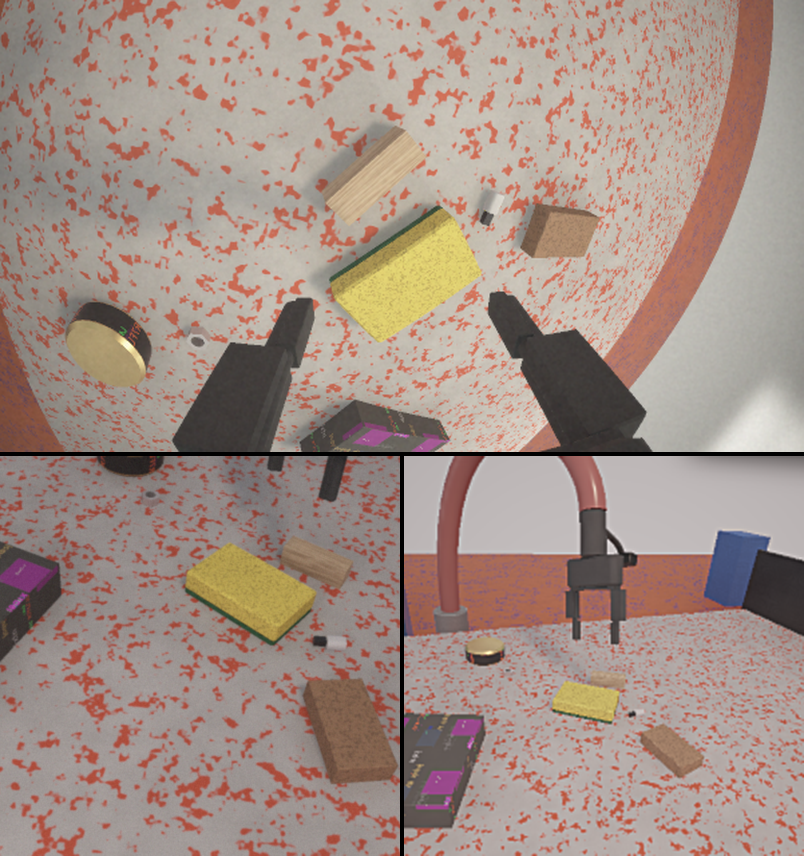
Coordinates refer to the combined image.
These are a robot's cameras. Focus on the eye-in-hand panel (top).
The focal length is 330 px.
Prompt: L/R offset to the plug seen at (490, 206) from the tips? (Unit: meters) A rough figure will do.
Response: 0.08 meters to the right, roughly.

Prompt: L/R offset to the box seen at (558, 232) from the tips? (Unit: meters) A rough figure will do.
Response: 0.17 meters to the right, roughly.

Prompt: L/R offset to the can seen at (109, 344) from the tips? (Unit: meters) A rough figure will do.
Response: 0.24 meters to the left, roughly.

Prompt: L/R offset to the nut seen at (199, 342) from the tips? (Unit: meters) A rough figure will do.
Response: 0.18 meters to the left, roughly.

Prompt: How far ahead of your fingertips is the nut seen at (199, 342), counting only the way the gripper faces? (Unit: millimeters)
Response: Estimated 72 millimeters.

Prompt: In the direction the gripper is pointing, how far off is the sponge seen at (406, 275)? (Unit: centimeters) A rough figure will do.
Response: 9 centimeters forward.

